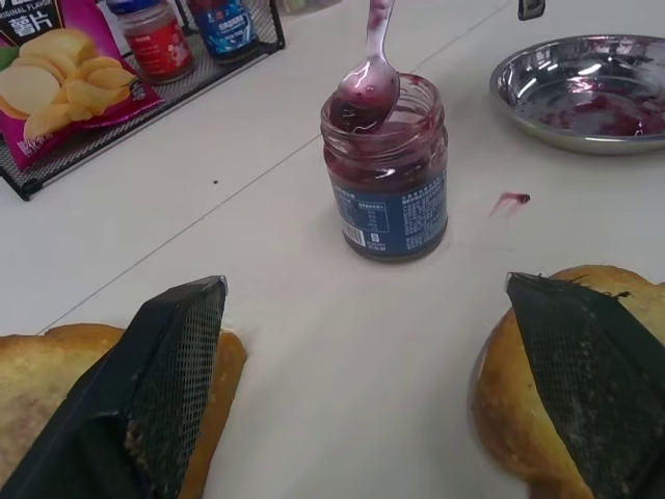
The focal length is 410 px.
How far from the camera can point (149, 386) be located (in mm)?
62

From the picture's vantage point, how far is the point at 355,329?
0.640ft

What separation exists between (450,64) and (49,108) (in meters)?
0.34

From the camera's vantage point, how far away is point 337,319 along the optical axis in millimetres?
201

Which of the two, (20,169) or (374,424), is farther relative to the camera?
(20,169)

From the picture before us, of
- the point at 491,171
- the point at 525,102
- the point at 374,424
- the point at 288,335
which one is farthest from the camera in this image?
the point at 525,102

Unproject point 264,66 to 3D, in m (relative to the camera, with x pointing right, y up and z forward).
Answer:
(-0.070, 0.197, 0.431)

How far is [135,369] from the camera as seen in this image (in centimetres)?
6.1

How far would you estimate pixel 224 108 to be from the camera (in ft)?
1.24

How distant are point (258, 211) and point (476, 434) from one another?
0.18m

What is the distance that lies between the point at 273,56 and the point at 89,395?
17.79 inches

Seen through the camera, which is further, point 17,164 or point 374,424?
point 17,164

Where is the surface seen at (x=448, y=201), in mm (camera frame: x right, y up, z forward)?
(69, 30, 243)

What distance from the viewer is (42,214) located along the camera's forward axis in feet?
1.02

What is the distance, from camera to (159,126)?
0.38 m

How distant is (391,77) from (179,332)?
143 millimetres

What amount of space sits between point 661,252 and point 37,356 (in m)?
0.30

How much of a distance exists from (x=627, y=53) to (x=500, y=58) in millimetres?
96

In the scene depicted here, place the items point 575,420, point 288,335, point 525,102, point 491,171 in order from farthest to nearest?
point 525,102 > point 491,171 > point 288,335 > point 575,420

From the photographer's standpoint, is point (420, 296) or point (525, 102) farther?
point (525, 102)

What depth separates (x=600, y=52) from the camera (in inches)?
11.66

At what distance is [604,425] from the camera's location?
2.64 inches

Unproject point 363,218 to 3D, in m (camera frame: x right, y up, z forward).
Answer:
(0.015, 0.016, 0.194)
